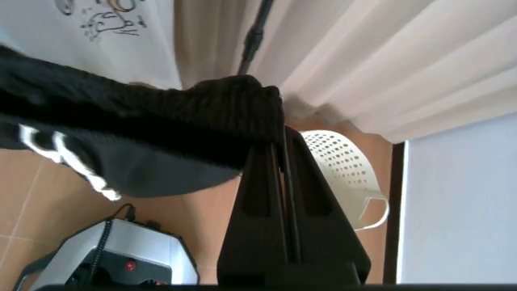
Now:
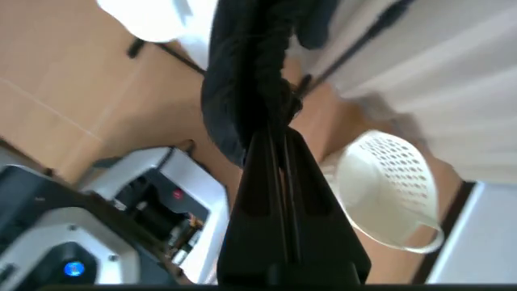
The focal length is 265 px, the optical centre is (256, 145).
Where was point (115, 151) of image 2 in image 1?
[49, 246]
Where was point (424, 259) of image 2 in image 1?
[389, 226]
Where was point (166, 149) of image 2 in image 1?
[104, 224]
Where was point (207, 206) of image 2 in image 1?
[166, 264]
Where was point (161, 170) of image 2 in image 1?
[105, 248]
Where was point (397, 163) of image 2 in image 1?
[333, 151]
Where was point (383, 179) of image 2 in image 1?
[327, 169]
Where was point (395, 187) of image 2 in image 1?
[339, 172]
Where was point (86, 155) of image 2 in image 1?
[16, 262]
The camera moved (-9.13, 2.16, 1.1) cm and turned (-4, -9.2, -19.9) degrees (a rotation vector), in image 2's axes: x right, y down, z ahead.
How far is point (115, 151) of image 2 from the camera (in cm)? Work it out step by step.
In image 1: (49, 246)
Lens distortion: small
With the camera's turn undone = (49, 246) rotated by (4, 9.2, 19.9) degrees = (96, 156)
Disparity in x = 96 - 115 = -19 px
Pixels from centre = 96 - 256 = -160 px
Depth = (focal length * move right - pixels from centre * move ahead) / disparity = (265 * (-9.13) - (-160) * 1.1) / (-19) = (-2419.45 - (-176)) / (-19) = -2243.45 / (-19) = 118.1 cm
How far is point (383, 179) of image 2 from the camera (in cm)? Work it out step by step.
In image 1: (327, 169)
Lens distortion: small
With the camera's turn undone = (327, 169) rotated by (4, 9.2, 19.9) degrees = (363, 183)
Disparity in x = 363 - 383 = -20 px
Pixels from centre = 363 - 256 = 107 px
Depth = (focal length * move right - pixels from centre * move ahead) / disparity = (265 * (-9.13) - 107 * 1.1) / (-20) = (-2419.45 - 117.7) / (-20) = -2537.15 / (-20) = 126.9 cm
